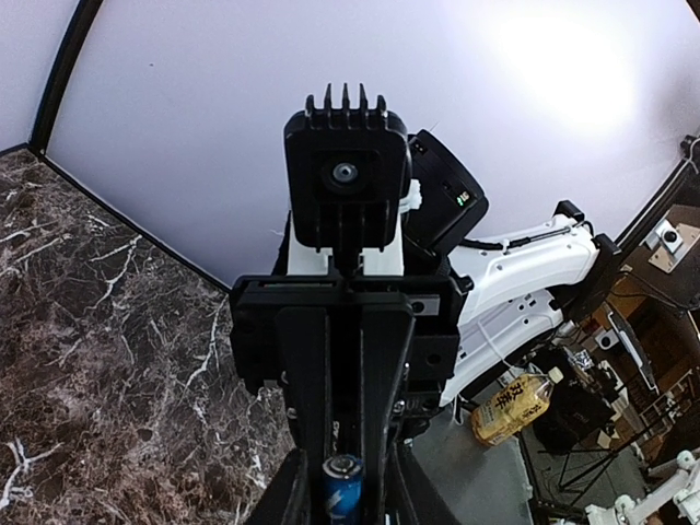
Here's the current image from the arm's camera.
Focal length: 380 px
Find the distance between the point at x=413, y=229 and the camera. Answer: approximately 227 millimeters
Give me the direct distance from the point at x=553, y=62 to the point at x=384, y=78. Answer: approximately 271 millimeters
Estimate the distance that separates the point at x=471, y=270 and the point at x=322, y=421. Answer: approximately 220 millimeters
